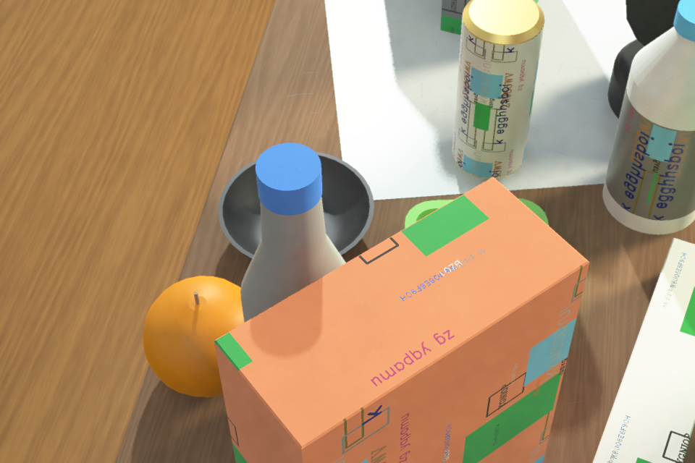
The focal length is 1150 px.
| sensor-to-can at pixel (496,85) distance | 29.8 in. |
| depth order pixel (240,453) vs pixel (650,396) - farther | Pixel (650,396). |
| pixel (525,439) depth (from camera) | 24.7 in. |
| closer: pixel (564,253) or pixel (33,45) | Pixel (564,253). |
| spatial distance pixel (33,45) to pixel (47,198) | 15.5 in. |
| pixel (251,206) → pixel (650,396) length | 11.9 in. |
